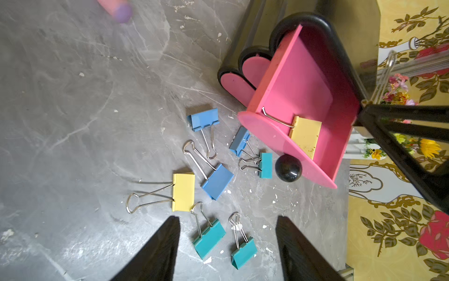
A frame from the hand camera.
Query: Gripper-to-teal clip at x=209, y=237 alignment offset, please. (in inches) Roughly is fine.
Result: 1 in to the left and 6 in down.
Query: Advance the TCP 2 in along its approach direction: would it remain short of the teal clip at x=209, y=237? (Y/N)
Result: Y
Query: How far is the fingertip position from the black knob at x=287, y=167, in inches? Roughly is fine.
Result: Roughly 4 in.
